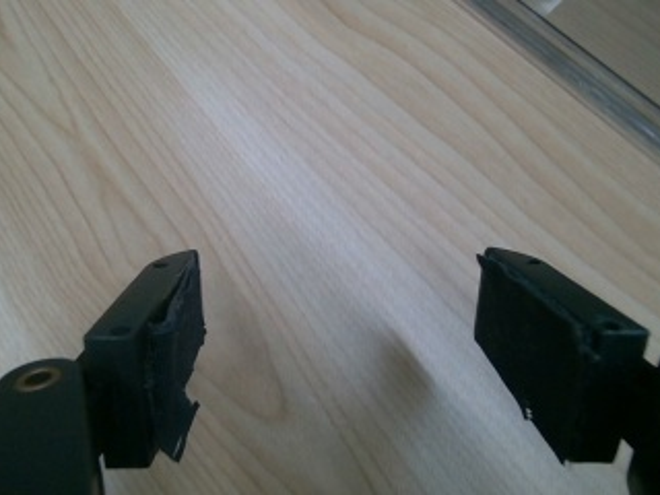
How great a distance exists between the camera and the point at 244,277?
12.3 cm

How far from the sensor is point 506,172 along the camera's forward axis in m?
0.156

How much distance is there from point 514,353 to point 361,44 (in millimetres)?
132

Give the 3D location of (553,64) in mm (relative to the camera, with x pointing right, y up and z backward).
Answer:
(89, 73, -183)

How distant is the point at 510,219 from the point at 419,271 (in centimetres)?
3.8

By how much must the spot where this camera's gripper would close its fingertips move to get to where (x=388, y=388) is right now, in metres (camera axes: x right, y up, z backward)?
(0.013, -0.030, -0.005)

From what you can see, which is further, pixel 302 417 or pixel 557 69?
pixel 557 69

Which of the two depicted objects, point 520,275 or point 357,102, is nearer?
point 520,275

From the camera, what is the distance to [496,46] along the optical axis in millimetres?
183

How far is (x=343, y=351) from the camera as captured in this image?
0.392ft

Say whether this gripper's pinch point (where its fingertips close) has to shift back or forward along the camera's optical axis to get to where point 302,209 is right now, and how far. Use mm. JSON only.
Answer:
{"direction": "forward", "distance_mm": 23}

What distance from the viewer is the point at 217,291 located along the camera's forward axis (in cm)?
12.0

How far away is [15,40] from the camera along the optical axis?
0.474ft

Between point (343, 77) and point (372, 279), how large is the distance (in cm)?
7.8

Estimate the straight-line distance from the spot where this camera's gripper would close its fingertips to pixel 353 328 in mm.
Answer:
19

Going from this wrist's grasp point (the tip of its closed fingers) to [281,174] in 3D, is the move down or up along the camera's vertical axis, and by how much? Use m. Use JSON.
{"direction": "up", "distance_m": 0.029}

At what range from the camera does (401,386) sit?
0.118 metres

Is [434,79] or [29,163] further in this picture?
[434,79]

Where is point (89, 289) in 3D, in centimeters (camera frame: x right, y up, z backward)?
(-6.3, -1.1, -11.4)

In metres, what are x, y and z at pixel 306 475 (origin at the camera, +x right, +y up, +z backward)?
(-0.006, -0.054, -0.105)

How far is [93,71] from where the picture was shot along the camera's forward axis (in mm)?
144

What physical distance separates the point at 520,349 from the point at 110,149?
0.123m

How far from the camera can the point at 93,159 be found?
0.427 ft

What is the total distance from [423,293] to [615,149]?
9.9cm

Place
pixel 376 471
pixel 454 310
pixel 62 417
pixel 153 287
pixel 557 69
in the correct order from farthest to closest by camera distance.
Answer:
1. pixel 557 69
2. pixel 454 310
3. pixel 376 471
4. pixel 153 287
5. pixel 62 417

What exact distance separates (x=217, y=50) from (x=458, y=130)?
3.55 inches

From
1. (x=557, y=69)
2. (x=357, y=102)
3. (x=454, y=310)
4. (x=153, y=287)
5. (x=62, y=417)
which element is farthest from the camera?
(x=557, y=69)
